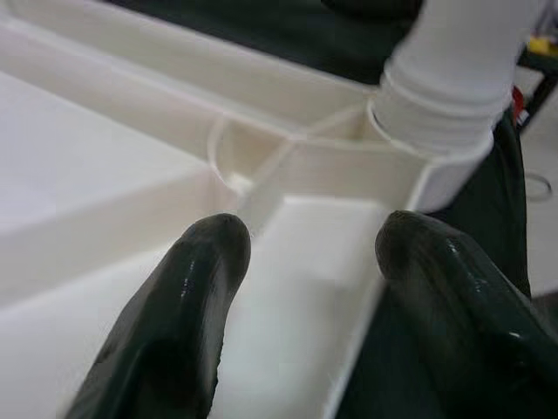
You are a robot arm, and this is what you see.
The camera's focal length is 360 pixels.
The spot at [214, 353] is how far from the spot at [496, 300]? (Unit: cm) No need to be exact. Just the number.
5
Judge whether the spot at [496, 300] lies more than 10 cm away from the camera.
no
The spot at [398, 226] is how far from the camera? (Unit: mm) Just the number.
91
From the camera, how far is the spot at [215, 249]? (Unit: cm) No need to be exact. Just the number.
8
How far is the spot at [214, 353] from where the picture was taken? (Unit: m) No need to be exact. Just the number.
0.07
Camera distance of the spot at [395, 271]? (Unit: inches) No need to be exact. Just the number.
4
